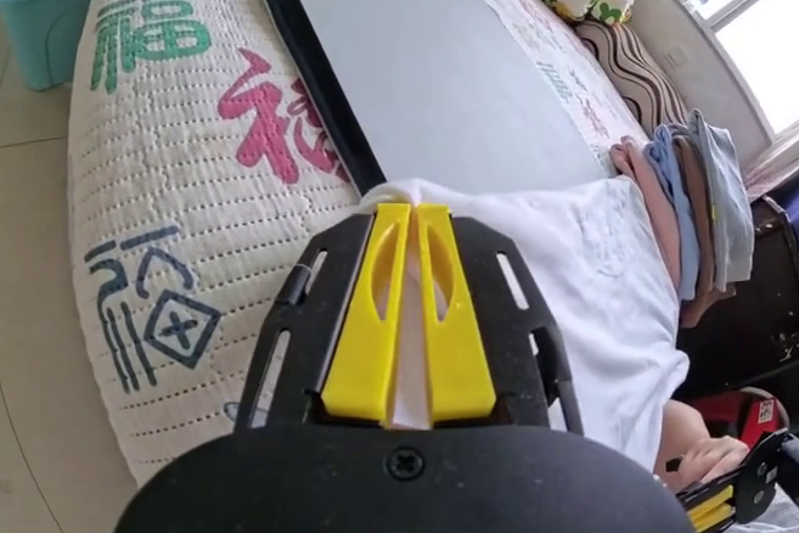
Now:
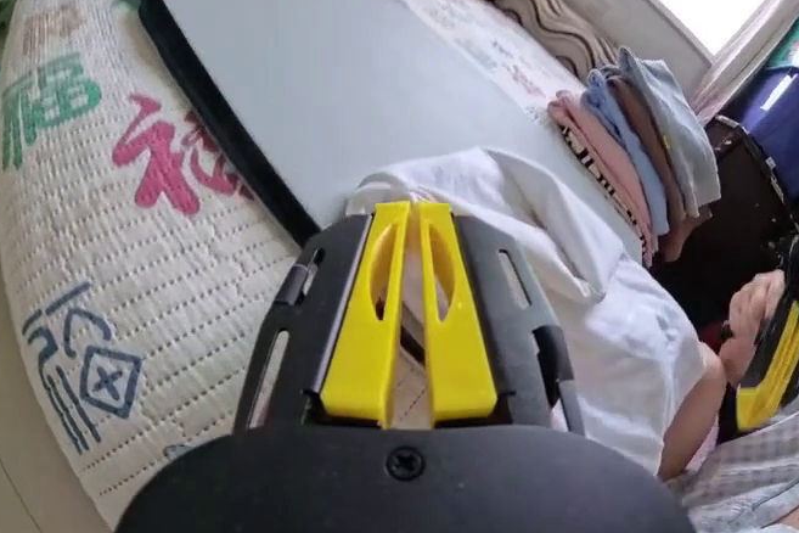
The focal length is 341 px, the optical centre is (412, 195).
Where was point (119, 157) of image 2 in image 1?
[225, 110]
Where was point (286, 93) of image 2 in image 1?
[390, 84]
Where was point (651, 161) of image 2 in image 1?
[695, 227]
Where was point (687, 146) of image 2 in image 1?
[731, 220]
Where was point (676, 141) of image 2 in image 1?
[723, 213]
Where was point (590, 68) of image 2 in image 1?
[657, 119]
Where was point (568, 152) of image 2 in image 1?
hidden
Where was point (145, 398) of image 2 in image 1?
[216, 352]
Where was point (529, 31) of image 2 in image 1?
[604, 66]
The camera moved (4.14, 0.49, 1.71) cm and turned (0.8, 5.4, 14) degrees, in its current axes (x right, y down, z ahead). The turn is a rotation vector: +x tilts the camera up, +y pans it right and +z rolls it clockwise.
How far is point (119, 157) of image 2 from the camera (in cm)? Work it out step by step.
Match in image 1: (225, 110)
Lens distortion: too large to triangulate
Depth by eye ≈ 18.3 cm
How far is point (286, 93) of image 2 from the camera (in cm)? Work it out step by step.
Match in image 1: (390, 84)
Lens distortion: too large to triangulate
Depth by eye ≈ 29.1 cm
